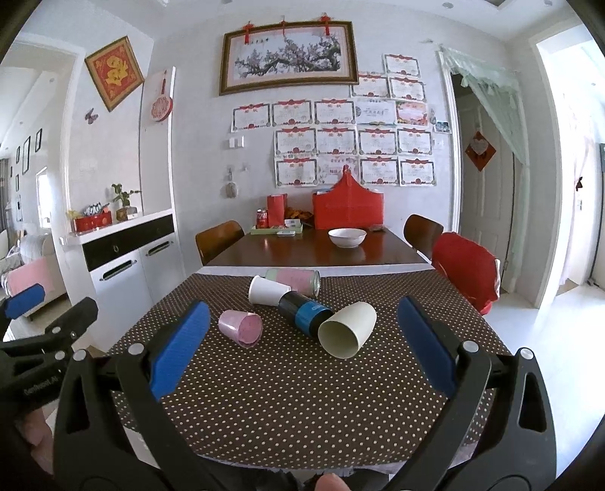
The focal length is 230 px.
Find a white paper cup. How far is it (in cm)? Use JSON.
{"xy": [267, 290], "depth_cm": 53.3}
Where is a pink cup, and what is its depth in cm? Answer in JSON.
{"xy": [240, 328], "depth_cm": 38.6}
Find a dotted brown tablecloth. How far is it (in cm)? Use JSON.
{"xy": [303, 397], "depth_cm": 28.4}
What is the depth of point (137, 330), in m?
0.404
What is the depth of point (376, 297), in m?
0.566
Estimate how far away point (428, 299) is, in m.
0.520
